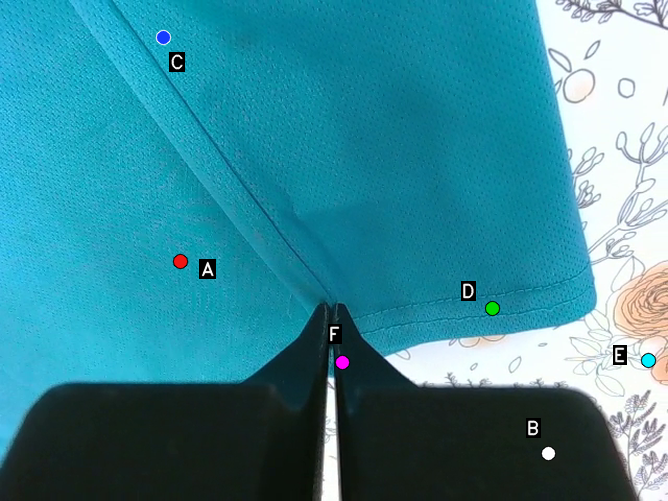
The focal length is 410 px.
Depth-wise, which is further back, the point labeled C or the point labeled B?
The point labeled C.
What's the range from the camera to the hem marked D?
Roughly 6.0 inches.
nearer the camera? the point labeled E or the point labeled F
Pretty sure it's the point labeled F.
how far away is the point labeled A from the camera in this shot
Approximately 6.1 inches.
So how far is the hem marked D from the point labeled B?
Somewhere around 5.1 inches.
